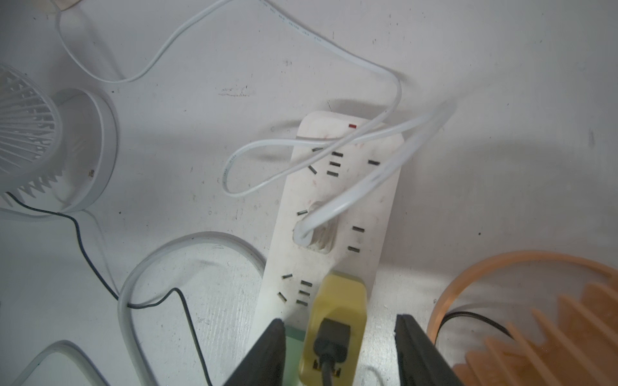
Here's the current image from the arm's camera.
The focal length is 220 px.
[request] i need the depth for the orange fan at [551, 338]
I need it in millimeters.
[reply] 128 millimeters
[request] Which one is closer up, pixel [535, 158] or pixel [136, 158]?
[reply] pixel [535, 158]
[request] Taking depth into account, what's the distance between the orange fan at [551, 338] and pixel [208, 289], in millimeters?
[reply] 250 millimeters
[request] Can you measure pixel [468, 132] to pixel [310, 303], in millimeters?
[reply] 166 millimeters
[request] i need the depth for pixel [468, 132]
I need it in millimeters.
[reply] 160 millimeters
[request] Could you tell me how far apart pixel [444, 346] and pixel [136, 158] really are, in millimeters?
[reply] 326 millimeters
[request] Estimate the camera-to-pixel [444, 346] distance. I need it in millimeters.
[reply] 153 millimeters
